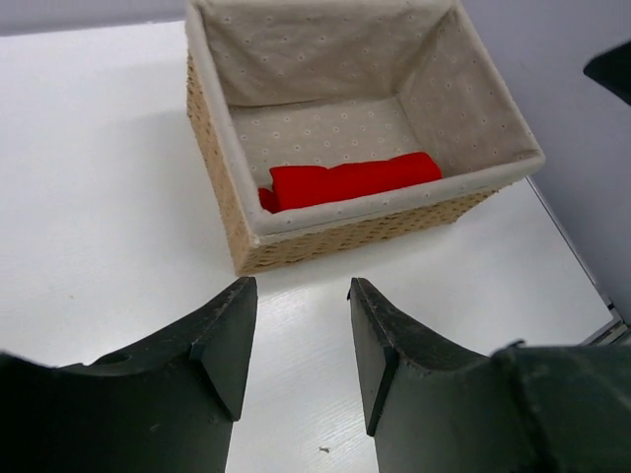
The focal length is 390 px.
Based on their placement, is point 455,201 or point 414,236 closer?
point 455,201

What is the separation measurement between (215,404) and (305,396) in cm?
38.1

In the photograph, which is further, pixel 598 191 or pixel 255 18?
pixel 598 191

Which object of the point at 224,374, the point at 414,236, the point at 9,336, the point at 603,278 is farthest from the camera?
the point at 603,278

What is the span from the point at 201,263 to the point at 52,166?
0.693ft

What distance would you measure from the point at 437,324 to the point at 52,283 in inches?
18.67

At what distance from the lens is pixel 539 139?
0.686 metres

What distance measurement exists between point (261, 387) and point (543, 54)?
681mm

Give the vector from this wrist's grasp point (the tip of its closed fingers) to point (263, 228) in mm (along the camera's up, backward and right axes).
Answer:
(28, -176, -40)

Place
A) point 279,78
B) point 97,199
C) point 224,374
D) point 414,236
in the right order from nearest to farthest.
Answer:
point 224,374
point 97,199
point 279,78
point 414,236

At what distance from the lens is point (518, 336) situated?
57.1 centimetres

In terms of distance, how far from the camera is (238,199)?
34.5 cm

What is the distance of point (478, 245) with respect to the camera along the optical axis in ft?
1.999

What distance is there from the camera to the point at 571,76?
24.04 inches

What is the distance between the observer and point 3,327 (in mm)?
385

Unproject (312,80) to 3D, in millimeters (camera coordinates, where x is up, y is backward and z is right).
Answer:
(228, -541, -9)

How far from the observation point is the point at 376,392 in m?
0.101

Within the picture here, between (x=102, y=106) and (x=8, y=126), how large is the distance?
105 mm

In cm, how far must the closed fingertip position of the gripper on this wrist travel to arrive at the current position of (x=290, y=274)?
35.1

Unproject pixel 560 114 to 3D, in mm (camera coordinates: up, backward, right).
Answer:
(214, -643, 408)

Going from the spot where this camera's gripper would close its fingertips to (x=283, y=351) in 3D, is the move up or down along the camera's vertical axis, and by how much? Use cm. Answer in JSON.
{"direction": "down", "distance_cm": 11.4}

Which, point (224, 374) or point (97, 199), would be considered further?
point (97, 199)

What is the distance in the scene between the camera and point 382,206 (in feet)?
1.185

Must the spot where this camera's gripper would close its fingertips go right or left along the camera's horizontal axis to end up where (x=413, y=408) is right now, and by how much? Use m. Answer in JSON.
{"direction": "right", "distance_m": 0.021}

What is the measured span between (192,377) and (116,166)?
475 mm

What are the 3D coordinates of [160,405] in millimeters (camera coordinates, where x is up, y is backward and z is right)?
(-27, -64, -26)

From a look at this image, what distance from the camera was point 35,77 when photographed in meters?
0.488
